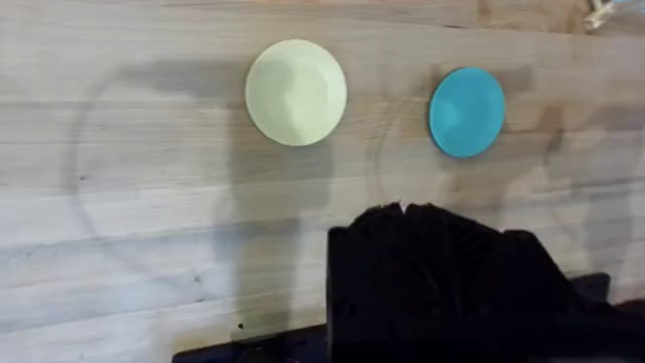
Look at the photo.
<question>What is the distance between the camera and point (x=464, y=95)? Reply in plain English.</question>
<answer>Measured from the camera, point (x=464, y=95) is 47.5cm away.</answer>
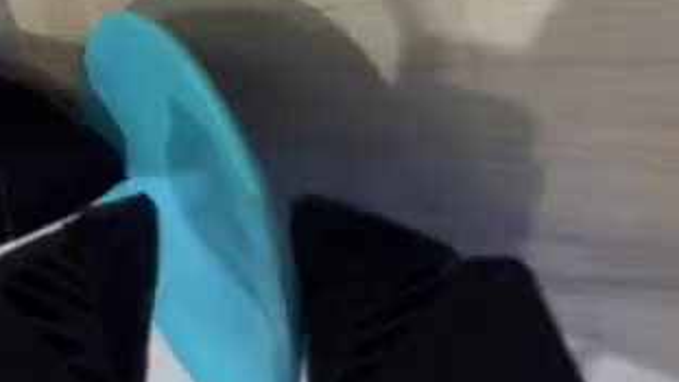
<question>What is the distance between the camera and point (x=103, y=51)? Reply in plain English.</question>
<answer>Measured from the camera, point (x=103, y=51) is 20.7cm away.</answer>
